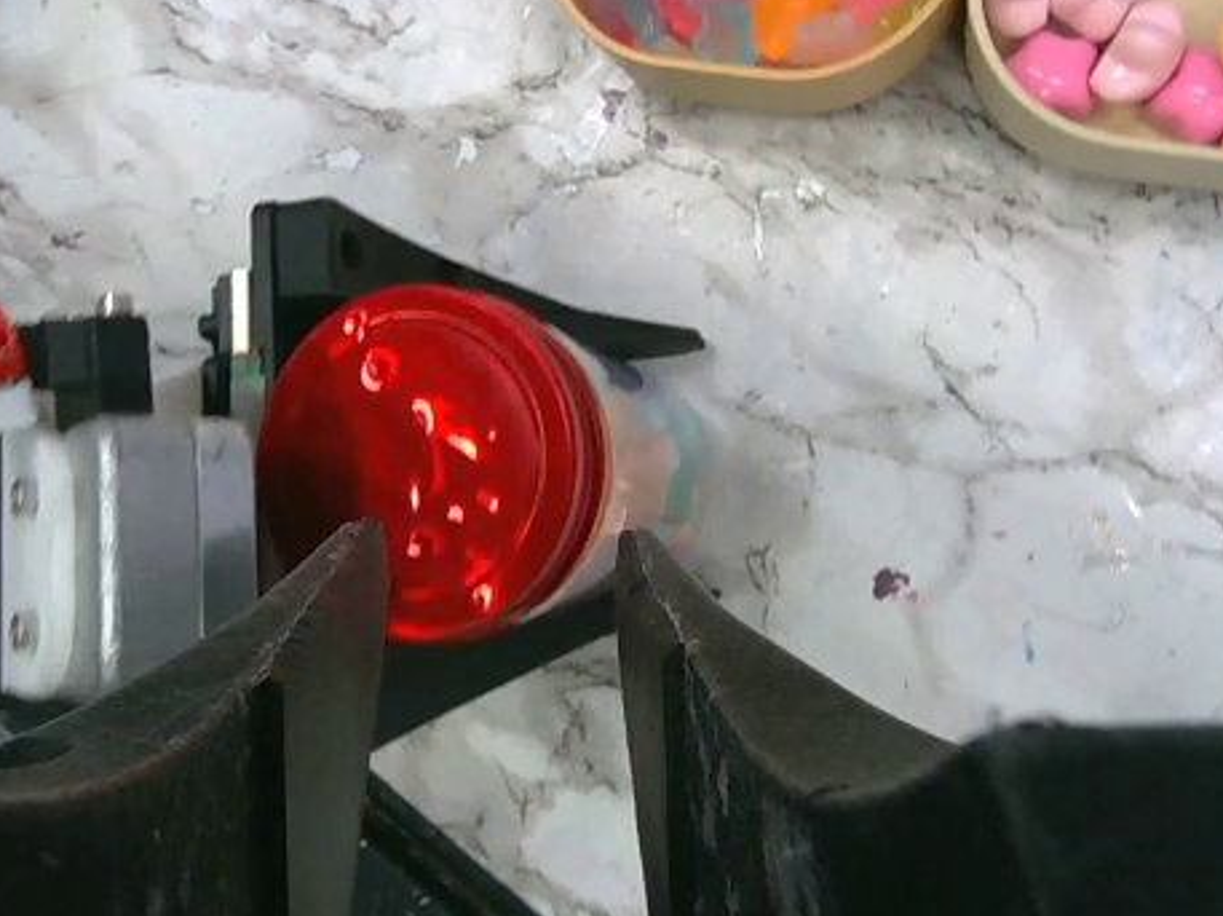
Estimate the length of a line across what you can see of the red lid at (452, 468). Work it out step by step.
True size ≈ 6.4 cm
Edge pixels: (294, 353), (577, 559)
Apparent size = √((577 - 294)² + (559 - 353)²) = 350 px
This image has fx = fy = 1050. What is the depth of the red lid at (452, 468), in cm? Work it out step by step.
Distance from the camera = focal length × true size / apparent size = 1050 × 6.4 / 350 = 19.2 cm
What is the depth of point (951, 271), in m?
0.269
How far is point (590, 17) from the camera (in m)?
0.263
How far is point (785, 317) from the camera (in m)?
0.283
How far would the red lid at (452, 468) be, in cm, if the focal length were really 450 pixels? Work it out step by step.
Distance from the camera = focal length × true size / apparent size = 450 × 6.4 / 350 = 8.2 cm
